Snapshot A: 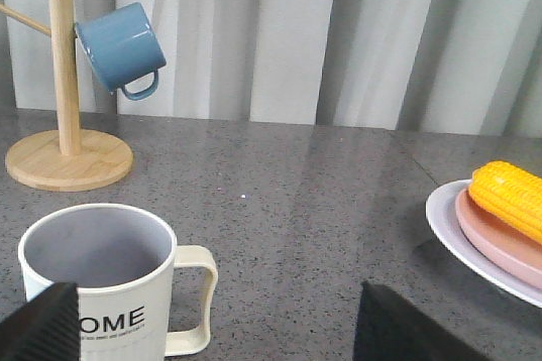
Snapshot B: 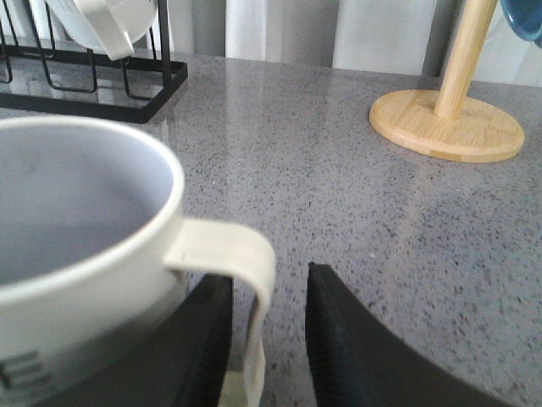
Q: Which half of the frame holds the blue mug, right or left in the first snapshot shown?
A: left
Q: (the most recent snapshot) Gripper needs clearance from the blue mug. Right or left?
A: left
